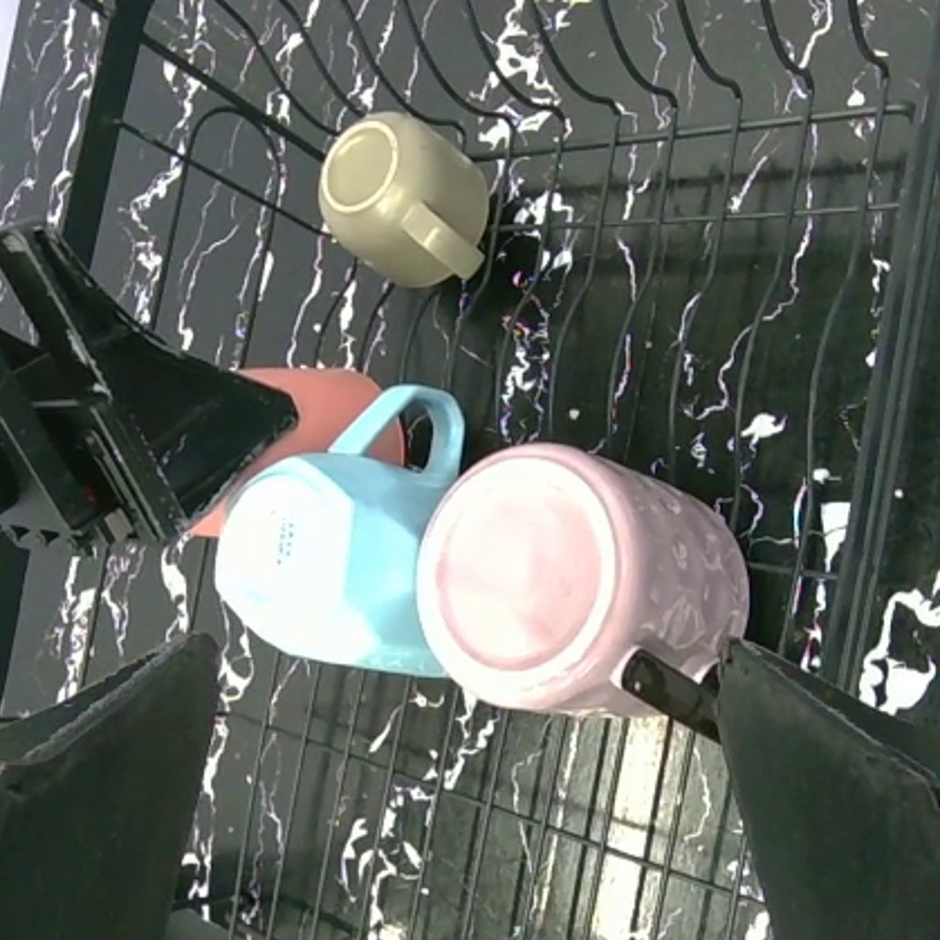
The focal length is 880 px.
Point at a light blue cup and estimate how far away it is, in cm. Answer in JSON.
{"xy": [319, 539], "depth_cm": 28.4}
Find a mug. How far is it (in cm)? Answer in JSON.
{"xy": [564, 561], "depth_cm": 26.0}
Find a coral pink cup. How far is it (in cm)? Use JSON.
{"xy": [330, 398], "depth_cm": 36.2}
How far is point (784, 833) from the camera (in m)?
0.117
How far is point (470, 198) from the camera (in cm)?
37.6
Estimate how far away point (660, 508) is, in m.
0.268
